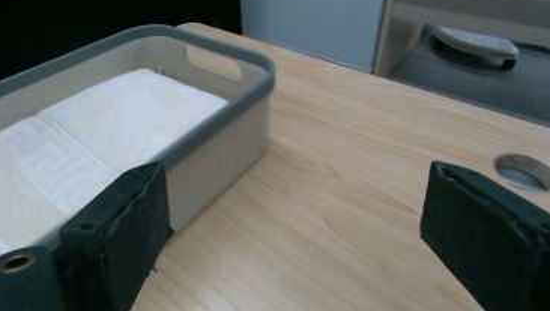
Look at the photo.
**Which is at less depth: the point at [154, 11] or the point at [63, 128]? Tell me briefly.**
The point at [63, 128] sits closer.

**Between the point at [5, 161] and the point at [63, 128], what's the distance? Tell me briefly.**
Approximately 4.8 cm.

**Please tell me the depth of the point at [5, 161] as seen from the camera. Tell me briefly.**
24.8 cm, roughly.

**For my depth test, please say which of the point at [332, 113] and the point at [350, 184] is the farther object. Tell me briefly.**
The point at [332, 113] is the more distant one.

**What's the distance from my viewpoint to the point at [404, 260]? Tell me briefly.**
I'd estimate 23.8 cm.

